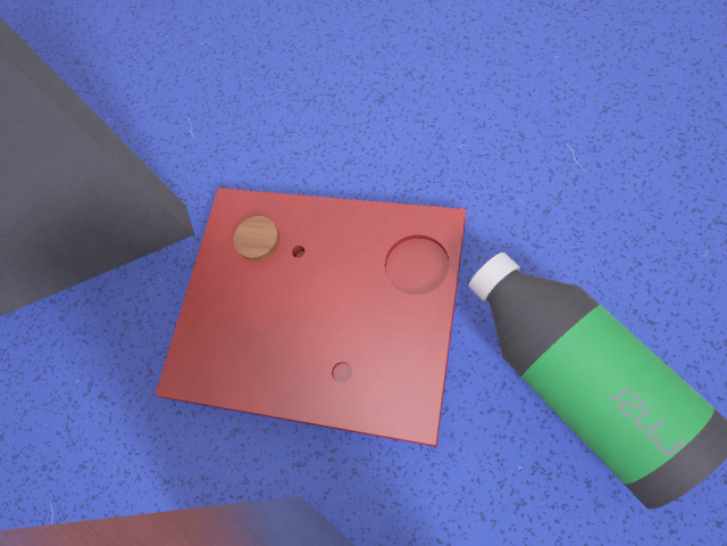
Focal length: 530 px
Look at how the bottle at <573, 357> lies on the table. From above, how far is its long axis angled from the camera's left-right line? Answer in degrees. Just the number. 51
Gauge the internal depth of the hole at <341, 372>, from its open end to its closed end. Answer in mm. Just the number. 4
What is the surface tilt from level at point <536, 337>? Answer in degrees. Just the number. 31
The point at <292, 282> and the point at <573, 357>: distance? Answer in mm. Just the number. 183
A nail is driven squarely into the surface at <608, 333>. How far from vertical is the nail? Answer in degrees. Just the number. 25
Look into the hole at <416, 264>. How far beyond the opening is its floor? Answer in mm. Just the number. 6
